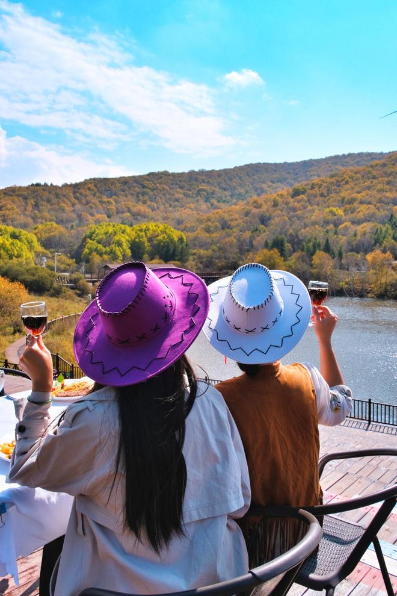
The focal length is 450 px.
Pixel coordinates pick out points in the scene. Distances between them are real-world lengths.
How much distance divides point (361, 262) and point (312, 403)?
65030 millimetres

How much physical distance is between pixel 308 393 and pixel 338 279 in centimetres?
6042

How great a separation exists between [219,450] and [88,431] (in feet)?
1.12

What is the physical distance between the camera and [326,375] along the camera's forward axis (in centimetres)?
184

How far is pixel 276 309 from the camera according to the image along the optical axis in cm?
158

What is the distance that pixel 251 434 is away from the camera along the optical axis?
1.44 metres

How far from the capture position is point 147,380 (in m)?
1.17

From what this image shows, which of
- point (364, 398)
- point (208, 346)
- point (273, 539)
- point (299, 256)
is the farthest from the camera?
point (299, 256)

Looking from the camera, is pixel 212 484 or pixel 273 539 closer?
pixel 212 484

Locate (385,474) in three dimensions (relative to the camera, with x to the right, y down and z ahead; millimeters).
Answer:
(2234, 2112, 5379)

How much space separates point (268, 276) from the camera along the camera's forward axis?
161 cm

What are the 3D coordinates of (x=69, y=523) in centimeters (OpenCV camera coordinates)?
(-34, 59, 119)

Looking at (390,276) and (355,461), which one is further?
(390,276)

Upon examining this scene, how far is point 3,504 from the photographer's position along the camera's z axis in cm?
159

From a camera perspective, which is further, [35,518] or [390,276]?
[390,276]

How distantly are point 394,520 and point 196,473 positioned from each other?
9.29 ft

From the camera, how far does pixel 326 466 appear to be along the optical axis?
549cm

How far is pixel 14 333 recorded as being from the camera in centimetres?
3291

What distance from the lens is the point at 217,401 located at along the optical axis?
4.09 feet

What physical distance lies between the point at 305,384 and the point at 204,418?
1.67ft

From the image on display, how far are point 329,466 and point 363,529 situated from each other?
400cm

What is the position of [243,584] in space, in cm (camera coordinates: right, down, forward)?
(10, 64, 100)

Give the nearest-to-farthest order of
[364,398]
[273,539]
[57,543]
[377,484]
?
1. [273,539]
2. [57,543]
3. [377,484]
4. [364,398]
